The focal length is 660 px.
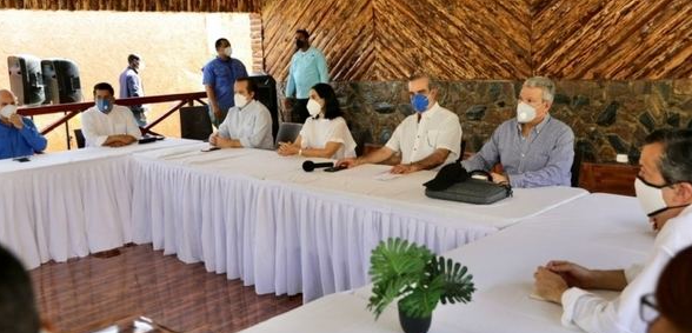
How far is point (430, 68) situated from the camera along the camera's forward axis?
257 inches

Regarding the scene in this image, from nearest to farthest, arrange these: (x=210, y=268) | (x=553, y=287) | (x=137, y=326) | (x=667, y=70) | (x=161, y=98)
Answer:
(x=553, y=287) → (x=137, y=326) → (x=210, y=268) → (x=667, y=70) → (x=161, y=98)

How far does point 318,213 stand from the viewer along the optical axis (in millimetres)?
3229

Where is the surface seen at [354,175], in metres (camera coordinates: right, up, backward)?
(0.05, -0.05, -3.44)

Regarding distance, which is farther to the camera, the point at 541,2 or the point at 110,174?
the point at 541,2

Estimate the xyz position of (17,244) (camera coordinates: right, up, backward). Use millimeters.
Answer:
(-2044, -483, -4077)

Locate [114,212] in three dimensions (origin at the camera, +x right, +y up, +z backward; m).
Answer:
(-1.60, -0.32, -4.55)

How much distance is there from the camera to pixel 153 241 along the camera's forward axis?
4.52 metres

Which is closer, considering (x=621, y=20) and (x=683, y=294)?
(x=683, y=294)

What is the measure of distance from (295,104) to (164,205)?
3.53 meters

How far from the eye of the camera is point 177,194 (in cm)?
419

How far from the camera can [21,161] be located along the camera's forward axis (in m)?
4.35

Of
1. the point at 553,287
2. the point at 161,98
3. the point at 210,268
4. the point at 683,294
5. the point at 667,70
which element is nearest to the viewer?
the point at 683,294

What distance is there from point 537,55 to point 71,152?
3.83m

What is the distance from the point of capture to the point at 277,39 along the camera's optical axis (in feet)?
26.7

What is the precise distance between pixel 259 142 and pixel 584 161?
2.73 metres

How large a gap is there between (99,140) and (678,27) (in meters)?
4.35

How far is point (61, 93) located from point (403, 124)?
18.8ft

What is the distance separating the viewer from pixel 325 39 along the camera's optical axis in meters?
7.52

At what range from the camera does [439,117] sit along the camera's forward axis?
390 cm

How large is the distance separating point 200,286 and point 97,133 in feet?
6.24

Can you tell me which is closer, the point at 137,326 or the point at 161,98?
the point at 137,326

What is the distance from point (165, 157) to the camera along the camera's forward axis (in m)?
4.38
